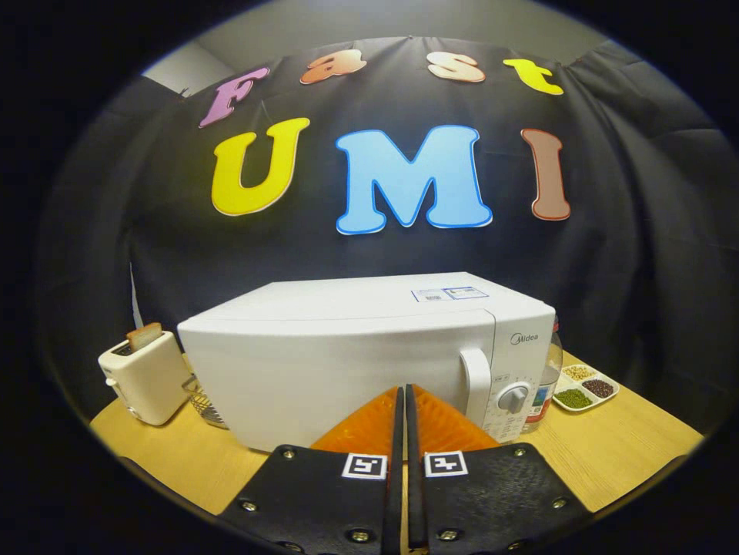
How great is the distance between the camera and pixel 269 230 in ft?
1.873

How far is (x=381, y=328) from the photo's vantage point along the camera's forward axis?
0.660 feet

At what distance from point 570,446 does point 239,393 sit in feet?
1.458

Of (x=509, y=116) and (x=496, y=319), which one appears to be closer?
(x=496, y=319)

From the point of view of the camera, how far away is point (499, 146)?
1.600 feet

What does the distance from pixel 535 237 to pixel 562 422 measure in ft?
1.580

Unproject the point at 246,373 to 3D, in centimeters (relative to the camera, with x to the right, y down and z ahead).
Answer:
(-12.5, 10.5, 21.2)

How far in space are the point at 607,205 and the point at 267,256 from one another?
0.946 m

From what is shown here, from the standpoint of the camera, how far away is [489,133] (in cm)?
48.8

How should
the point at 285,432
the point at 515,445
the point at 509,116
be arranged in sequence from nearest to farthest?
the point at 515,445, the point at 285,432, the point at 509,116

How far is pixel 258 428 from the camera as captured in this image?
9.07 inches

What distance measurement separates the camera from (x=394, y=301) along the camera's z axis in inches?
10.91

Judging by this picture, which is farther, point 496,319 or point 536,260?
point 536,260

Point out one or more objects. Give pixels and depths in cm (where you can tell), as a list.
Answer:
- closed white microwave (366, 354): 20.2 cm
- wooden tabletop (613, 447)

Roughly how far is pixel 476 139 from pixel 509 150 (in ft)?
0.301

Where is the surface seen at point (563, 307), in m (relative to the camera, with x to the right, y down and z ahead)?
(0.526, 0.089, 0.536)

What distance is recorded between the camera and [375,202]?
0.534m

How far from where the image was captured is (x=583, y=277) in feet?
1.674
